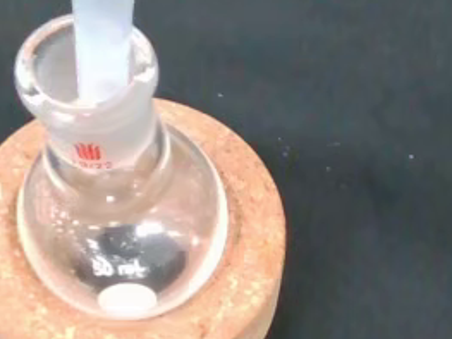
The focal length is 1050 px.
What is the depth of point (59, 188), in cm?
22.9
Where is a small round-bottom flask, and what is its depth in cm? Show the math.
Location: (121, 203)
Opposite edges: (29, 168), (211, 166)
Size in the image = sqrt((211 - 29)**2 + (168 - 166)**2) = 182 px
True size ~ 4.3 cm
Distance from the camera = focal length * true size / size in the image = 1050 * 4.3 / 182 = 24.8 cm
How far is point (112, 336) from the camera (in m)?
0.247
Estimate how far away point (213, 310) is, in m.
0.253
